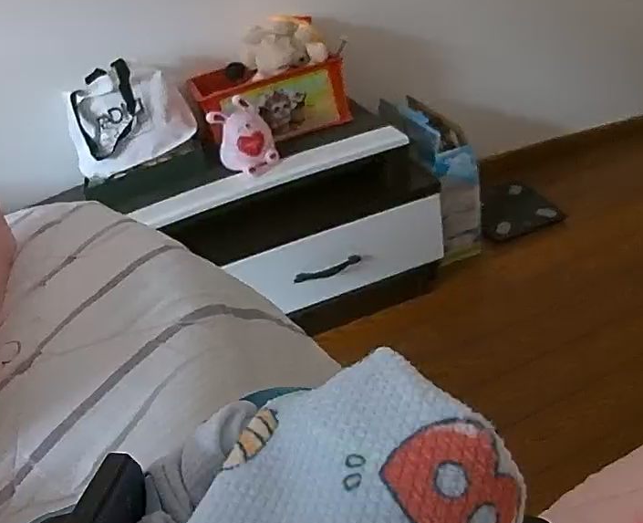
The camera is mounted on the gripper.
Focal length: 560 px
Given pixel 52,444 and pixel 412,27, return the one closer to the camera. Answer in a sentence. Pretty sure it's pixel 52,444.
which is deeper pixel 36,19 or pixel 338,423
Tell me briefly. Farther: pixel 36,19
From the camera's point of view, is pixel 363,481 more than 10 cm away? Nope.
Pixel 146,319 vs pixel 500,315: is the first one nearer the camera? Yep.
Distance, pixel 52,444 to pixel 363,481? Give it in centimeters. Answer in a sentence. My estimate is 21.0 cm.
